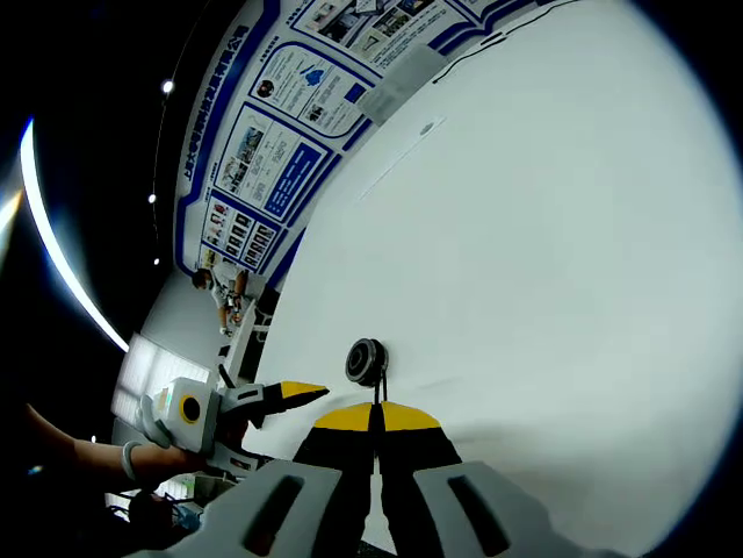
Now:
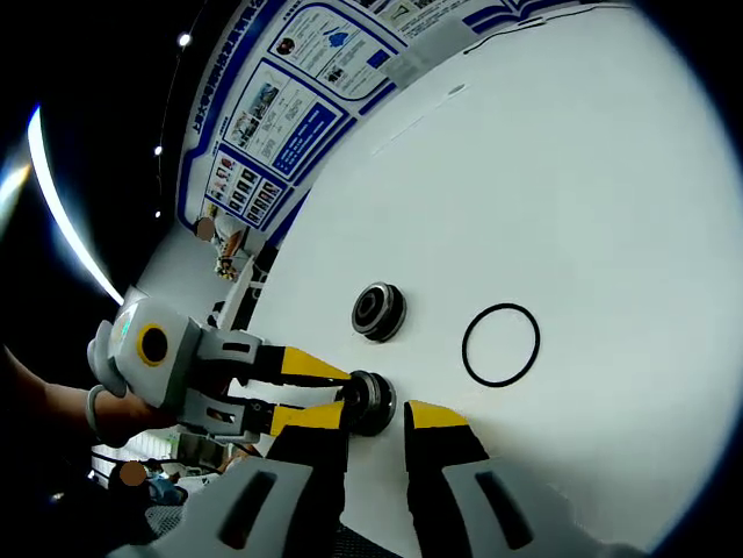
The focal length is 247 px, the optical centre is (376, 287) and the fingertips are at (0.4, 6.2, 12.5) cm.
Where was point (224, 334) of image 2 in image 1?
[237, 390]
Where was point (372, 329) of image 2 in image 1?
[361, 378]
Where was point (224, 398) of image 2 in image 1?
[242, 452]
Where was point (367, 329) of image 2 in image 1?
[357, 378]
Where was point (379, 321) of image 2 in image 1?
[366, 371]
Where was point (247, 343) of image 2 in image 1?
[255, 389]
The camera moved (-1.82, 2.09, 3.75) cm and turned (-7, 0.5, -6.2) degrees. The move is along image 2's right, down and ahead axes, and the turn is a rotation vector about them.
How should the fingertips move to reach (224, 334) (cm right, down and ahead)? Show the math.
Same point in image 1: (237, 390)
Lens distortion: too large to triangulate
Estimated depth ≈ 16.3 cm
Right of the camera ≈ -11.7 cm
Down from the camera ≈ 3.6 cm
Offset = (right, down, depth) - fingertips = (-11.7, 3.6, 16.3) - (0.4, 6.2, 12.5) = (-12.1, -2.6, 3.8) cm
Would the fingertips close on that exact spot? no
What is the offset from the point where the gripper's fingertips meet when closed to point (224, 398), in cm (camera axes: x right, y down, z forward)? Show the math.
Same point in image 1: (242, 452)
Lens distortion: too large to triangulate
Estimated depth ≈ 13.6 cm
Right of the camera ≈ -10.6 cm
Down from the camera ≈ 7.7 cm
Offset = (right, down, depth) - fingertips = (-10.6, 7.7, 13.6) - (0.4, 6.2, 12.5) = (-11.0, 1.5, 1.1) cm
Would the fingertips close on that exact spot? no
